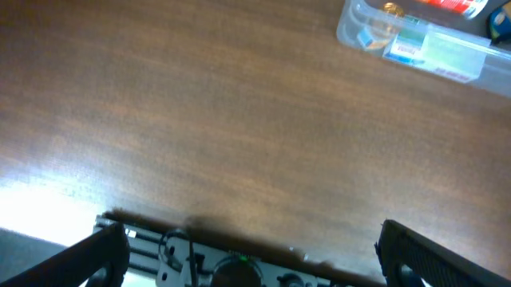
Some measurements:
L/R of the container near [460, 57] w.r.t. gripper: right
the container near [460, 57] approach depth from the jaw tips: 23.9 centimeters
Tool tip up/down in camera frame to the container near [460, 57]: up
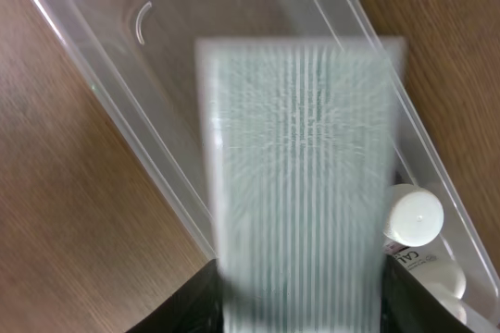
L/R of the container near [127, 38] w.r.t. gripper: left
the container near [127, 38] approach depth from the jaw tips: 18.2 centimeters
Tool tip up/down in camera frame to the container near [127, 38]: up
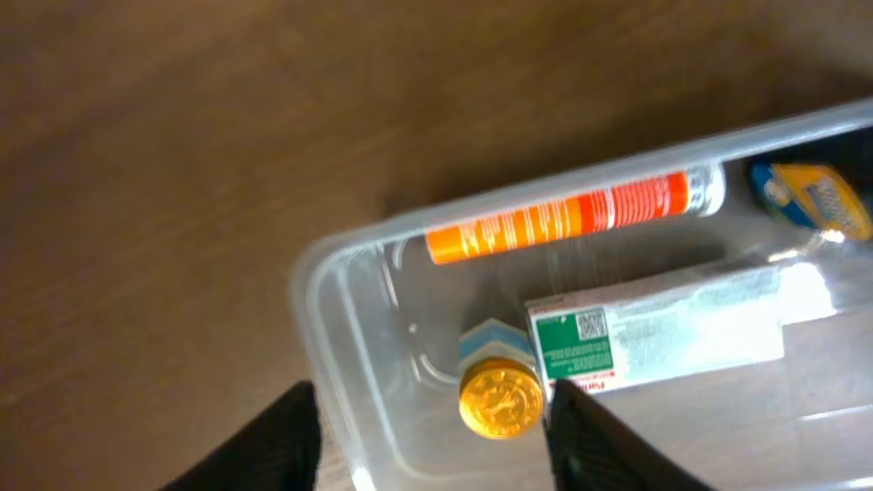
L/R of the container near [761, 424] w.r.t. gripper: right
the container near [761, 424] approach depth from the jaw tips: 11.9 centimeters
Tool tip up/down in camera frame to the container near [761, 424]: down
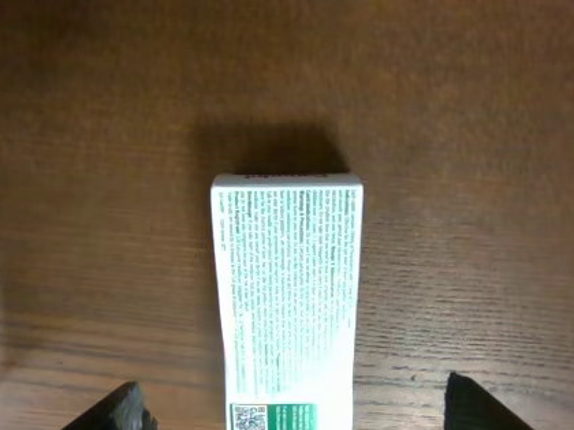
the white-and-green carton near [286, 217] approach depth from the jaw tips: 7.0 centimeters
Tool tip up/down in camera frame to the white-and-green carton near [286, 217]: up
